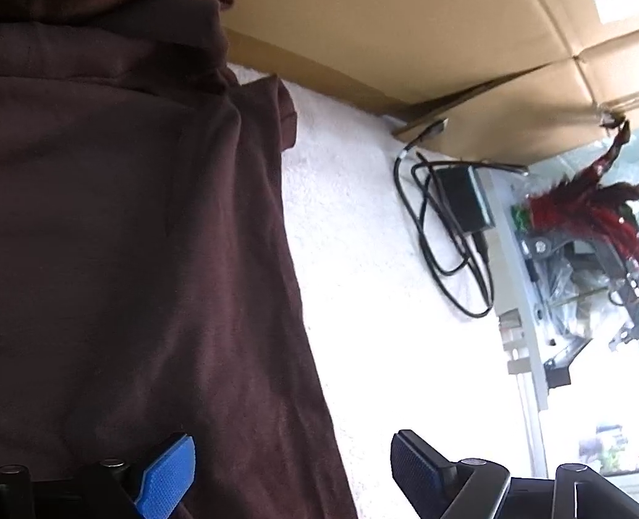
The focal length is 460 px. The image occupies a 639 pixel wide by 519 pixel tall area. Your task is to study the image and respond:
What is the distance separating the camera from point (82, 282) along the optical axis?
15.3 cm

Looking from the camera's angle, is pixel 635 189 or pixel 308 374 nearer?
pixel 308 374

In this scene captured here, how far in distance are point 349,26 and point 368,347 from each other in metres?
0.19

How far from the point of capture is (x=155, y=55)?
180mm

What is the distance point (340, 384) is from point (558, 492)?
169 millimetres

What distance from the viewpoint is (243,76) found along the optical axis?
26.7cm

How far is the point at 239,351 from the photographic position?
178 mm

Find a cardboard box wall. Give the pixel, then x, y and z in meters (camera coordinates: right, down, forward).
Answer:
(400, 4), at (0.045, -0.140, 0.226)

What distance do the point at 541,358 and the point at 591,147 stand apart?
0.28 m

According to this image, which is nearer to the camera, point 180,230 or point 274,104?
point 180,230

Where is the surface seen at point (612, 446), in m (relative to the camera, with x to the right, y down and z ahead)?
(1.444, 0.834, 1.810)

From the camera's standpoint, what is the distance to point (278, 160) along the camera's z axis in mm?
208

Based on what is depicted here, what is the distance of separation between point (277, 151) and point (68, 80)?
96 millimetres

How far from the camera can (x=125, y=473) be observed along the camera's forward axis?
0.300 ft

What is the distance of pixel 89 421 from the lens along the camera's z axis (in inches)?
5.18

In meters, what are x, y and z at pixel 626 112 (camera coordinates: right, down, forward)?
(0.336, -0.174, 0.415)

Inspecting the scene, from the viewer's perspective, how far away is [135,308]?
158 mm

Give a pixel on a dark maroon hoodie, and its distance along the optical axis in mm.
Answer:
(28,233), 143 mm
